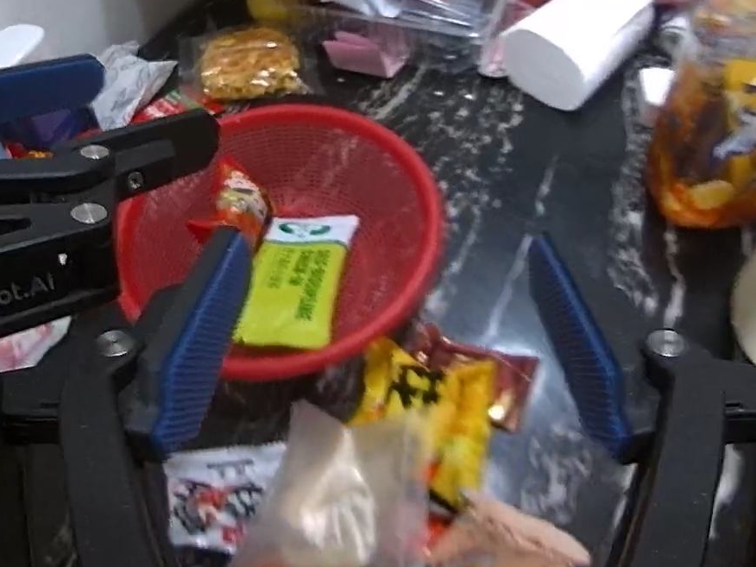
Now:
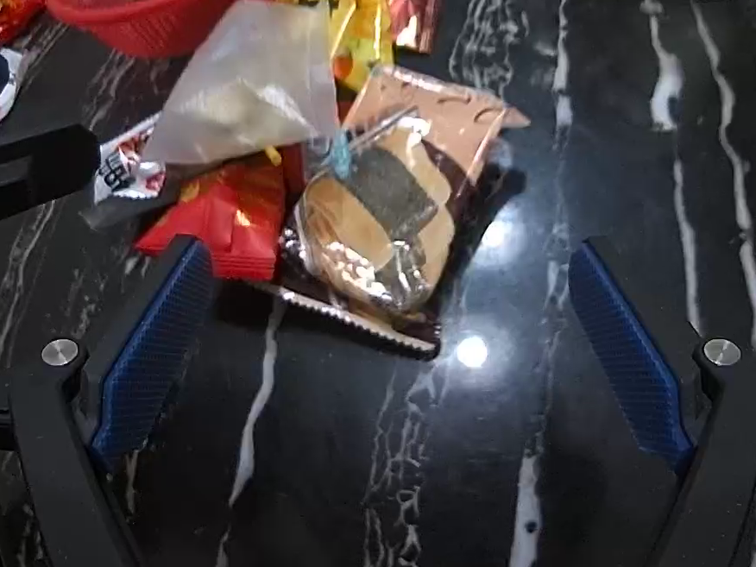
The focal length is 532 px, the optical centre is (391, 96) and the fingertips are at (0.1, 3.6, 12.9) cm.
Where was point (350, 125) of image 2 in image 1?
[432, 560]
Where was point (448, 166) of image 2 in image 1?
out of view
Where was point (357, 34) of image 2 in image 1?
[452, 432]
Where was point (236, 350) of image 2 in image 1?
out of view
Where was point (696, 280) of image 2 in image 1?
out of view
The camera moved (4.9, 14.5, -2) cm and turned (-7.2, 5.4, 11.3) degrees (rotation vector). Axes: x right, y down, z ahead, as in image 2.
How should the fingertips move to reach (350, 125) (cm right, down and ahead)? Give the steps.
Match in image 1: (432, 560)
Lens distortion: too large to triangulate
Depth ≈ 19.1 cm
Right of the camera = (x − centre x) × depth ÷ focal length = (350 − 391) × 19.1 ÷ 532 = -1.5 cm
Down from the camera = (y − centre y) × depth ÷ focal length = (125 − 96) × 19.1 ÷ 532 = 1.0 cm
Offset = (right, down, depth) − fingertips = (-1.5, 1.0, 19.1) − (0.1, 3.6, 12.9) = (-1.6, -2.6, 6.2) cm
Between the fingers? no
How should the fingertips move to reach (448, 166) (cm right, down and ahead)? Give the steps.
Match in image 1: out of view, so can't triangulate
Depth ≈ 18.2 cm
Right of the camera = (x − centre x) × depth ÷ focal length = (448 − 391) × 18.2 ÷ 532 = 1.9 cm
Down from the camera = (y − centre y) × depth ÷ focal length = (166 − 96) × 18.2 ÷ 532 = 2.4 cm
Offset = (right, down, depth) − fingertips = (1.9, 2.4, 18.2) − (0.1, 3.6, 12.9) = (1.8, -1.2, 5.3) cm
Between the fingers? no
